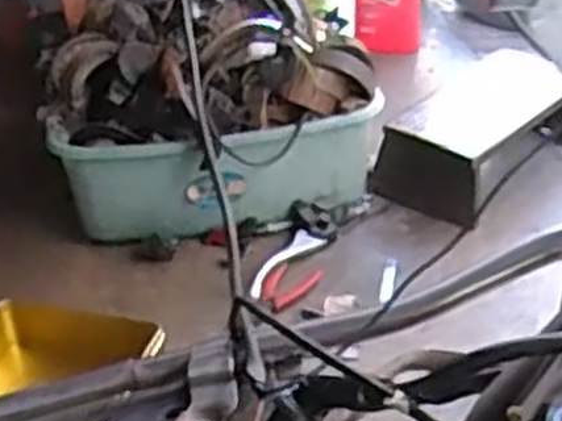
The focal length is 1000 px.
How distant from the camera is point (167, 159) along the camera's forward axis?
1.310 meters

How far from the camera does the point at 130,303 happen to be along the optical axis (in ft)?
4.282

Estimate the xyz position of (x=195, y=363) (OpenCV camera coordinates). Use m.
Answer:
(-0.050, 0.090, 0.579)

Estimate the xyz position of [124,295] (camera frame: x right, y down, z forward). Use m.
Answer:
(-0.206, 0.112, 1.309)

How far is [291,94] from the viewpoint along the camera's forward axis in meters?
1.280

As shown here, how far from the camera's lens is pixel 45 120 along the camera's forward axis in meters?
1.322

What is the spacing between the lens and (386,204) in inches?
56.21

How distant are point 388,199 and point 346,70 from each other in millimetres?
223

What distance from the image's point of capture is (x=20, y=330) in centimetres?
118.2

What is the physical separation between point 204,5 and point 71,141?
24.4cm

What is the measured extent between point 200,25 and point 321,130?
20.7 cm

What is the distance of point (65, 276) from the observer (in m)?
1.303

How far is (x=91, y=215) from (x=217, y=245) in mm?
170

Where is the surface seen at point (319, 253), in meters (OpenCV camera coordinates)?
(0.050, 0.057, 1.313)

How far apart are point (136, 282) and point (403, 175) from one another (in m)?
0.408

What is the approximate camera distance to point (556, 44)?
13.12 inches

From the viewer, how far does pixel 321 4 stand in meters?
1.559

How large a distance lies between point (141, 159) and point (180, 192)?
6.8 centimetres
